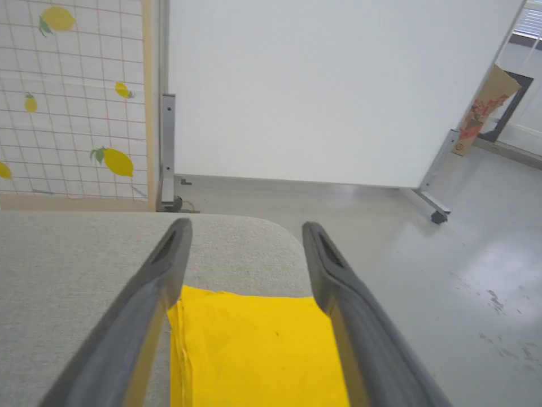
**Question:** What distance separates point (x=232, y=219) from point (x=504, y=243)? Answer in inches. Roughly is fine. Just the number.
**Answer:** 48

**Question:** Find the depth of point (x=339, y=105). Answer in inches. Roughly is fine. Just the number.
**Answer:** 40

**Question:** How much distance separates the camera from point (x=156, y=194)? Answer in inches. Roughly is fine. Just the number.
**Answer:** 34

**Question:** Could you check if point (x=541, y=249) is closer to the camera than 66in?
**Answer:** Yes

